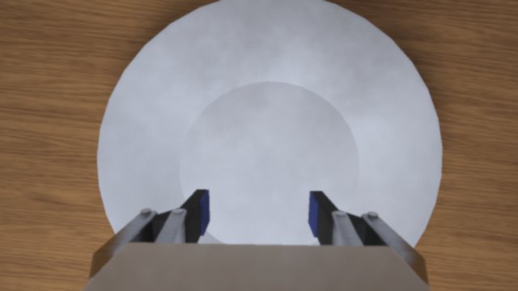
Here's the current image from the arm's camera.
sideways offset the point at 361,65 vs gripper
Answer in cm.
7.3 centimetres right, roughly.
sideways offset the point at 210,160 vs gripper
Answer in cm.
3.9 centimetres left, roughly.
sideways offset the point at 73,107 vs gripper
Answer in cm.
14.7 centimetres left, roughly.
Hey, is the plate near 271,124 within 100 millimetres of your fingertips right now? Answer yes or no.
yes
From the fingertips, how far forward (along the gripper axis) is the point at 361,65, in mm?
37 millimetres along the approach axis.
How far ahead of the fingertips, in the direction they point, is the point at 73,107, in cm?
4.7 centimetres.
